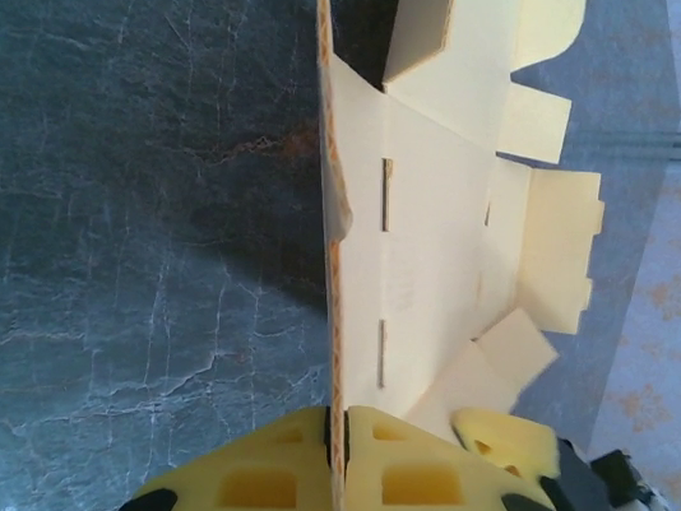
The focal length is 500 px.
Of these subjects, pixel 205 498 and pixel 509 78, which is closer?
pixel 205 498

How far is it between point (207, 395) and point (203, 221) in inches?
2.15

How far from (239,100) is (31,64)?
0.054 m

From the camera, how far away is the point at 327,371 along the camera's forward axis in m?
0.195

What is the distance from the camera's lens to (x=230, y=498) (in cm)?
7.1

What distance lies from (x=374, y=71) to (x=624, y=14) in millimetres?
316

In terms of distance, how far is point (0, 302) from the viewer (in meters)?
0.107

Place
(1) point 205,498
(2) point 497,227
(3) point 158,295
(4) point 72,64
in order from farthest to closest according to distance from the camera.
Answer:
(2) point 497,227 → (3) point 158,295 → (4) point 72,64 → (1) point 205,498

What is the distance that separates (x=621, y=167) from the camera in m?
0.462

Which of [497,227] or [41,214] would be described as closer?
[41,214]

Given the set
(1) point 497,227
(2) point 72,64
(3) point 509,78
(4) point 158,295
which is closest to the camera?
(2) point 72,64

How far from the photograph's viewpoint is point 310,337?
0.605 ft

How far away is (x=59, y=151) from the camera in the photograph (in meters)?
0.110

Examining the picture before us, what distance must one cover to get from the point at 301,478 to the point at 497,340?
241 mm

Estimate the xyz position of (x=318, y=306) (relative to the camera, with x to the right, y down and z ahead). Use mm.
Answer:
(-8, 19, 184)

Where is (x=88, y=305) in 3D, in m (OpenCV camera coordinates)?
(-0.062, 0.012, 0.122)

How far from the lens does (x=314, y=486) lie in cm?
6.5

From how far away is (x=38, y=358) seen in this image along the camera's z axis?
0.377 ft

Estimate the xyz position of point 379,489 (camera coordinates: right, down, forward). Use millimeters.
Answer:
(5, 30, 65)

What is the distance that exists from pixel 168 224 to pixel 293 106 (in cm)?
5.6

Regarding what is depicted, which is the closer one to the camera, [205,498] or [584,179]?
[205,498]

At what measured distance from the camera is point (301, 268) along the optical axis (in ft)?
0.572
